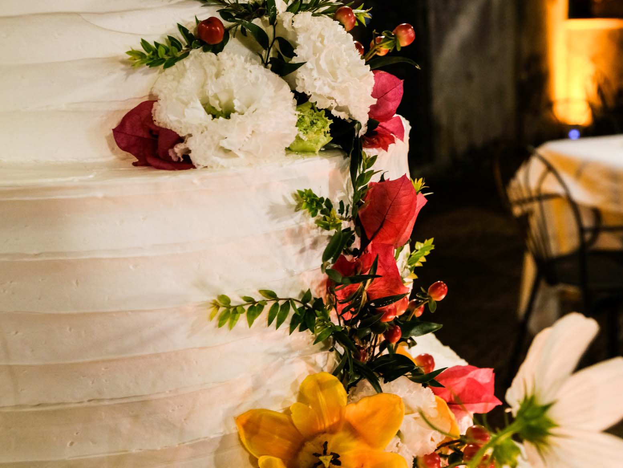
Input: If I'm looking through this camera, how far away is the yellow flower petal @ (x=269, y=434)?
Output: 37.4 centimeters
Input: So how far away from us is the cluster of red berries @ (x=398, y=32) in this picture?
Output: 42.3 centimeters
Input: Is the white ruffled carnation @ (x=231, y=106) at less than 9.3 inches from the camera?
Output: No
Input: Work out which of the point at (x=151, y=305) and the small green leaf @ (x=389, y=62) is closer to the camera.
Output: The point at (x=151, y=305)
